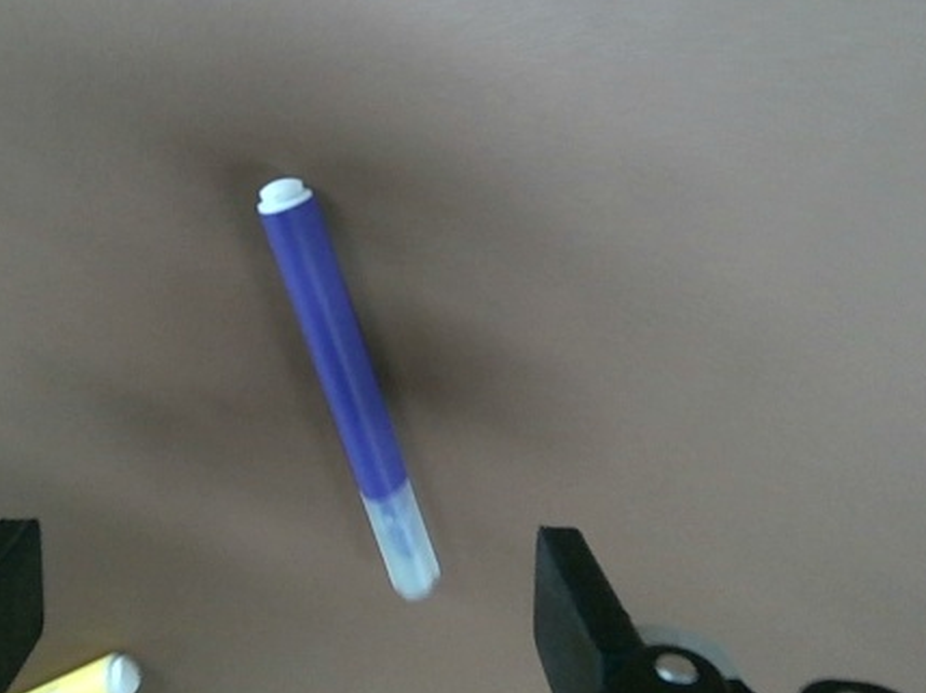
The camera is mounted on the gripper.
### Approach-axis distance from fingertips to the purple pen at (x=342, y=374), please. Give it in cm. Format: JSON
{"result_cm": 7.1}

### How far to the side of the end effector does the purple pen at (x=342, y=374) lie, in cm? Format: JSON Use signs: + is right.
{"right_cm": 1.0}

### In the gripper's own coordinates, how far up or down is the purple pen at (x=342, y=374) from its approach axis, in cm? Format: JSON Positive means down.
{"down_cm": -1.5}

